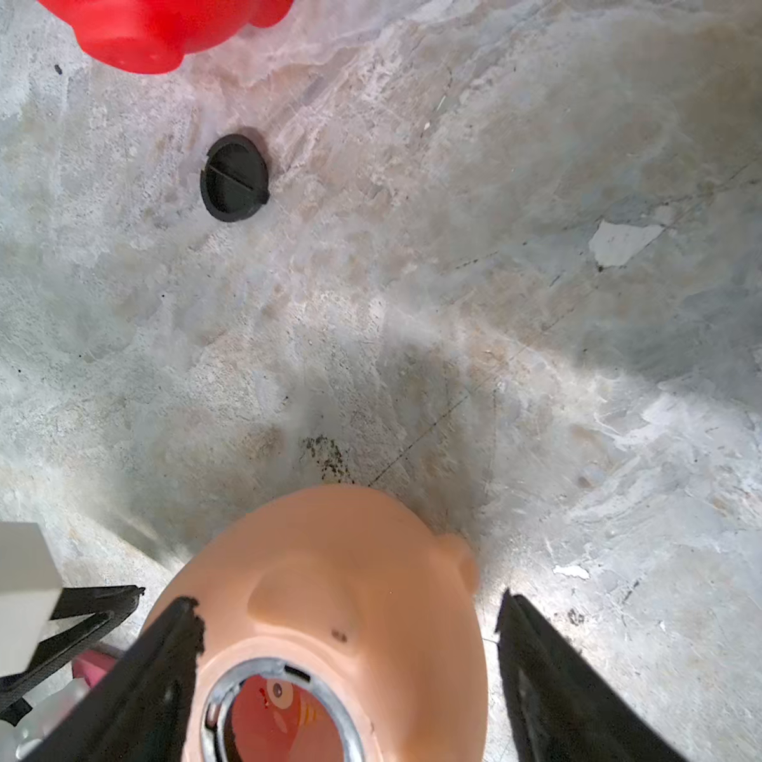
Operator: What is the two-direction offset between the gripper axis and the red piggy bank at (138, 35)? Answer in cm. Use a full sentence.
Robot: The in-plane displacement from the gripper axis to the red piggy bank at (138, 35) amounts to 6.8 cm left and 11.8 cm up.
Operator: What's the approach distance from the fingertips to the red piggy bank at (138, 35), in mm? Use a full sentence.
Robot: In the pointing direction, the distance still to close between the jaws and the red piggy bank at (138, 35) is 110 mm.
